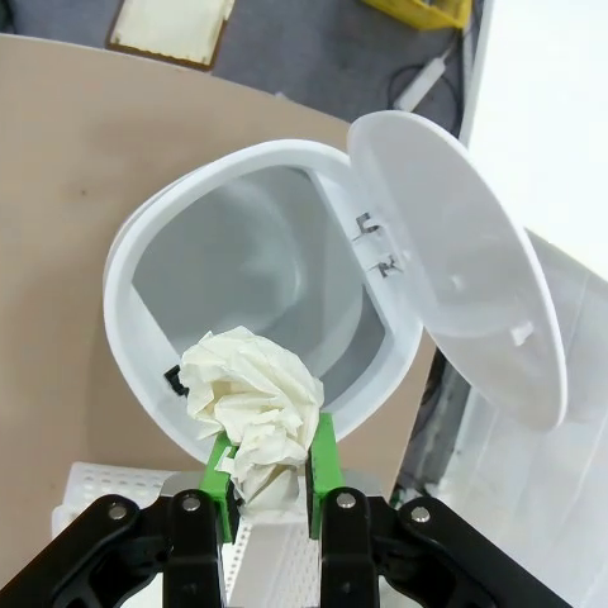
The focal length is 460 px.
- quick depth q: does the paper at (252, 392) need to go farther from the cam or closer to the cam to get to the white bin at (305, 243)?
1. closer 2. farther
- 2
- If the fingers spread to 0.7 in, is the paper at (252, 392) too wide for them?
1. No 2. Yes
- 2
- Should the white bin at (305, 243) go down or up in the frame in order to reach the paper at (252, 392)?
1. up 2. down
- 2
